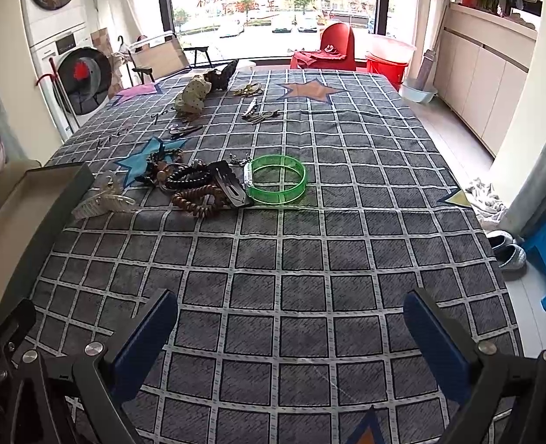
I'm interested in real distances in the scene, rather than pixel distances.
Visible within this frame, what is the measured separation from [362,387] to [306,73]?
65.3 cm

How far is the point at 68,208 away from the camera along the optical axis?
29.9cm

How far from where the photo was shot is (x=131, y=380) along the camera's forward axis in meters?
0.067

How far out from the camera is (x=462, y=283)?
0.203 metres

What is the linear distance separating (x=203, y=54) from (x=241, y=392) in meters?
2.073

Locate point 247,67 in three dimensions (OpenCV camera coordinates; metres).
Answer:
(-0.208, -1.162, 1.792)

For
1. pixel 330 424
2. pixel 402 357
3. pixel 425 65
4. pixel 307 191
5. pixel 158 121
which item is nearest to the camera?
pixel 330 424

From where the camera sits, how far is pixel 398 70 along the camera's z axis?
1.534m

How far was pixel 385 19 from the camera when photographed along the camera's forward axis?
154.1 cm

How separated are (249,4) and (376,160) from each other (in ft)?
6.943

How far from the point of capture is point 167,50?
1509 millimetres

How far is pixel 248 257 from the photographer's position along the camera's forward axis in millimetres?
247

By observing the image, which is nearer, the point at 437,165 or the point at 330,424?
the point at 330,424

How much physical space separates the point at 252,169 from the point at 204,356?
220 millimetres

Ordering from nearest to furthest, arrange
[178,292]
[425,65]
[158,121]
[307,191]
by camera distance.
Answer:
1. [178,292]
2. [307,191]
3. [158,121]
4. [425,65]

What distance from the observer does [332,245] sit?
0.823 ft

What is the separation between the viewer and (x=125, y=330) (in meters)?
0.076

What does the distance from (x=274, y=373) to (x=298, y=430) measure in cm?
4.8

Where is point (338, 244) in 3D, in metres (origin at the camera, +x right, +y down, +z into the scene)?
(0.062, 0.022, 0.250)

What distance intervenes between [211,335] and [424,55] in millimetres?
2236

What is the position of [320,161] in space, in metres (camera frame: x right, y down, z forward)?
(0.061, -0.078, 0.338)

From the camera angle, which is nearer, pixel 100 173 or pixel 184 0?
pixel 100 173
